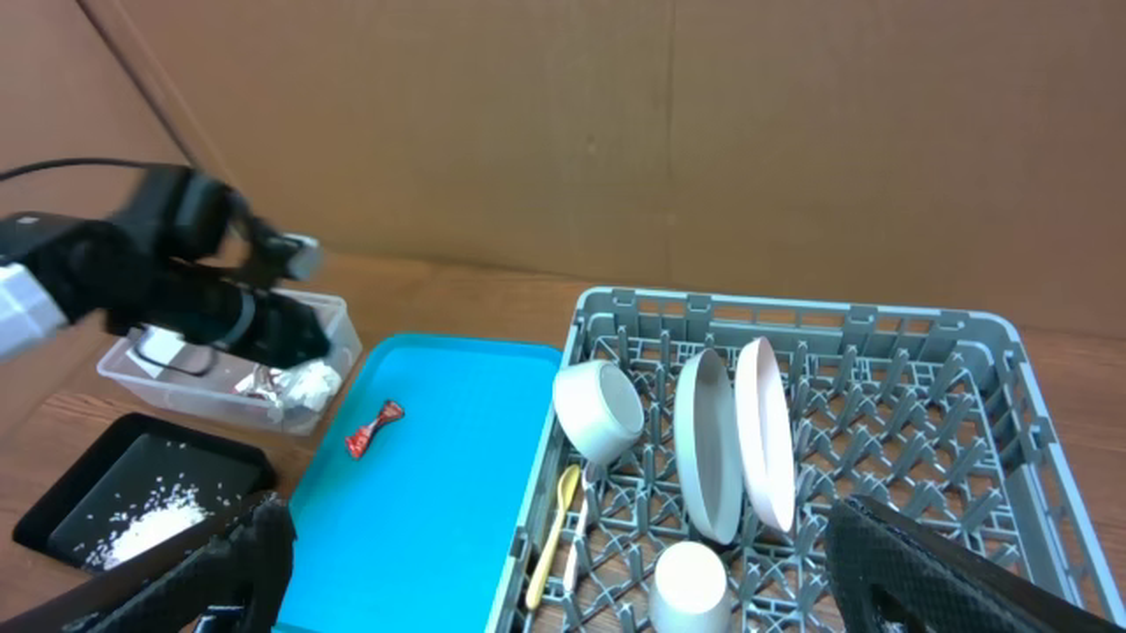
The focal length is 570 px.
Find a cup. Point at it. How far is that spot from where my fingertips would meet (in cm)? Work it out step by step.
Where the fingertips would meet: at (556, 522), depth ≈ 9.5 cm
Cup: at (595, 398), depth ≈ 59.0 cm
Ahead = object depth - fingertip depth = 59.0 - 9.5 = 49.5 cm
Right of the fingertips ≈ 3.9 cm
Down from the fingertips ≈ 5.3 cm
Total distance = sqrt(ahead^2 + right^2 + down^2) = sqrt(49.5^2 + 3.9^2 + 5.3^2) = 49.9 cm
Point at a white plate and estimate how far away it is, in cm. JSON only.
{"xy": [697, 447], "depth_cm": 50.9}
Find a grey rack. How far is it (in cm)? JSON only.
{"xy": [924, 433], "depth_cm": 63.3}
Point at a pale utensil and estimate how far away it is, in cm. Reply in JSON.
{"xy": [569, 480], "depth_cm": 63.2}
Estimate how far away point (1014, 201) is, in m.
0.61
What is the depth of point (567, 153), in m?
0.75
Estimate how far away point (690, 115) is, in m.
0.66
